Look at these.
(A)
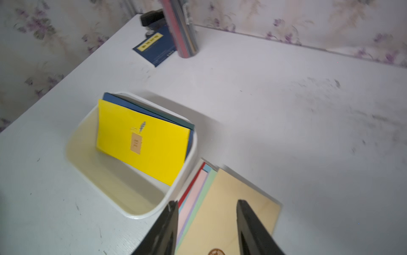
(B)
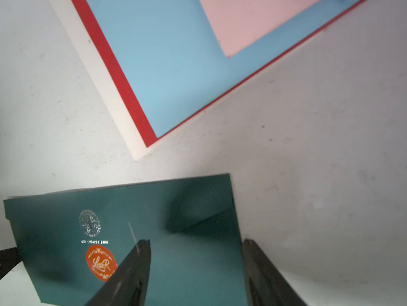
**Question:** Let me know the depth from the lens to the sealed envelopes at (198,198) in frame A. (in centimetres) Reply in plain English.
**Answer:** The camera is 25.4 centimetres from the sealed envelopes at (198,198) in frame A.

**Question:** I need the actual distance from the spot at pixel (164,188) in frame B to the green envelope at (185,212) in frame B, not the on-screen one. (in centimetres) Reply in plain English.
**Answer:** About 1.7 centimetres apart.

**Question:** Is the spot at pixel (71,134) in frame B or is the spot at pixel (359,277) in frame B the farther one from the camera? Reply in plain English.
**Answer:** It would be the spot at pixel (71,134) in frame B.

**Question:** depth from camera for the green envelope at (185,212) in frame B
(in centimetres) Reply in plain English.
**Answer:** 9.6 centimetres or so.

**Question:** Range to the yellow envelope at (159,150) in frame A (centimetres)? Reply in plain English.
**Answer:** Looks like 26.1 centimetres.

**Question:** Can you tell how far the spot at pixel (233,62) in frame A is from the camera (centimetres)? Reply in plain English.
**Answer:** It's about 40.0 centimetres away.

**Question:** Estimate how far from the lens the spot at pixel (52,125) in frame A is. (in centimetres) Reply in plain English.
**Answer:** Looks like 39.3 centimetres.

